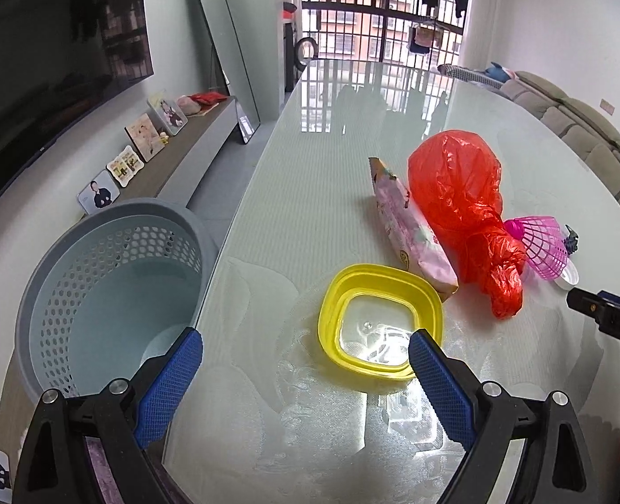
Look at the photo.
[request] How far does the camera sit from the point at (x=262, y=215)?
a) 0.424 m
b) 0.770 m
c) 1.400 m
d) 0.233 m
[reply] d)
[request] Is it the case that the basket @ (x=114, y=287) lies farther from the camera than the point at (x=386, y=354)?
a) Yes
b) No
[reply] a)
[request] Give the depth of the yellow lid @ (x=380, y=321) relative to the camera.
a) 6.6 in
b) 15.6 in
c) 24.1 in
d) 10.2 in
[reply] a)
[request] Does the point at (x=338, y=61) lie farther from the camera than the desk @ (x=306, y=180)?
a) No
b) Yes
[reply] b)
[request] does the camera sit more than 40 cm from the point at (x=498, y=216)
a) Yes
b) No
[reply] b)
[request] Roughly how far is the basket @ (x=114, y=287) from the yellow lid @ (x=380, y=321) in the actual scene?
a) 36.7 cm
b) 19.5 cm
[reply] a)
